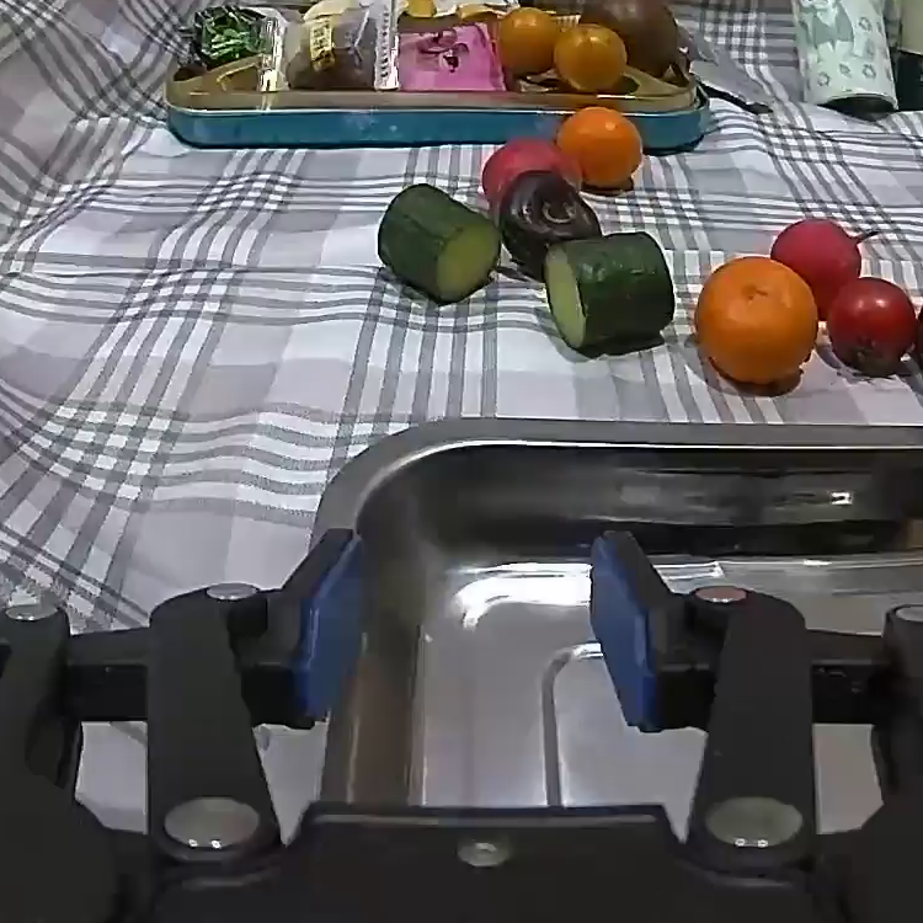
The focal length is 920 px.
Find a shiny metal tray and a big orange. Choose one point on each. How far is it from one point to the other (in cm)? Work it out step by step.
Shiny metal tray: at (734, 453), depth ~ 25.3 cm
Big orange: at (755, 303), depth ~ 29.2 cm
Offset in the image plane ~ 4.7 cm
Depth offset = 29.2 - 25.3 = 3.9 cm
Distance = sqrt(offset in the image plane**2 + depth offset**2) = sqrt(4.7**2 + 3.9**2) = 6.1 cm
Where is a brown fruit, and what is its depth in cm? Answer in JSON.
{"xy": [630, 22], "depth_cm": 49.8}
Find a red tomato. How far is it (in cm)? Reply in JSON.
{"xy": [874, 324], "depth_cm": 30.3}
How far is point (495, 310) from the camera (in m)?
0.336
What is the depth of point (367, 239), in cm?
37.4
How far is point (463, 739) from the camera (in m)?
0.206
